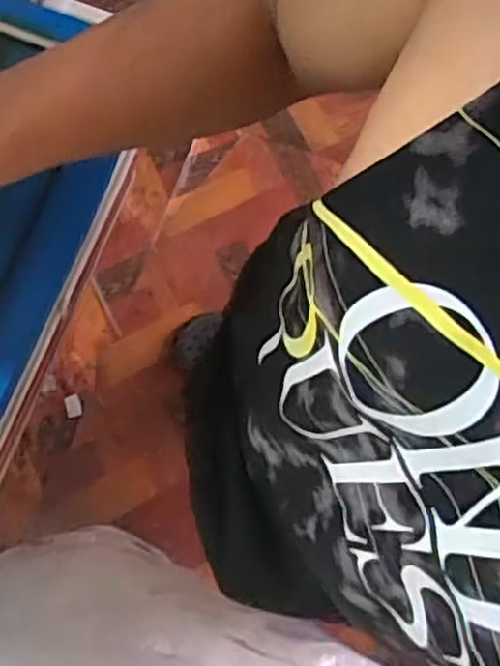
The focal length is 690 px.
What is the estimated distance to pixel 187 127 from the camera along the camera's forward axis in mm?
373

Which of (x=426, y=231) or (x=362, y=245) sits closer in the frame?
(x=426, y=231)

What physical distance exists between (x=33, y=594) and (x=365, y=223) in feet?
2.40

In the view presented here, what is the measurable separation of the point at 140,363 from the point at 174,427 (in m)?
0.14

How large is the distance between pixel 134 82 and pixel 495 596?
27.2 cm

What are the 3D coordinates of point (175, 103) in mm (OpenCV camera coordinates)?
(-41, -125, 360)

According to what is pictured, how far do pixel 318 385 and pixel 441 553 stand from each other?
82mm

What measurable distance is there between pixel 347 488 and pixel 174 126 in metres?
0.21

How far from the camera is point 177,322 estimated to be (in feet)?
4.70

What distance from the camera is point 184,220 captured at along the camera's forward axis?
55.66 inches

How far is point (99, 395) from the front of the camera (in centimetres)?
139.7

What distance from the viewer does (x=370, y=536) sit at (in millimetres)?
362

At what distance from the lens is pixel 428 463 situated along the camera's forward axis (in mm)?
292

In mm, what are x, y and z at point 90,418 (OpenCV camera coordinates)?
(-300, 141, 1389)

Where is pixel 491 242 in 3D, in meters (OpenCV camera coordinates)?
(0.076, -0.030, 0.217)

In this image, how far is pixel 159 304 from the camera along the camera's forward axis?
1426 mm

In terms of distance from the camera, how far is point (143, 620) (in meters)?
0.83

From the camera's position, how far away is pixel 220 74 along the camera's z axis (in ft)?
1.17

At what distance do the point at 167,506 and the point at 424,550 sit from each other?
3.595 ft
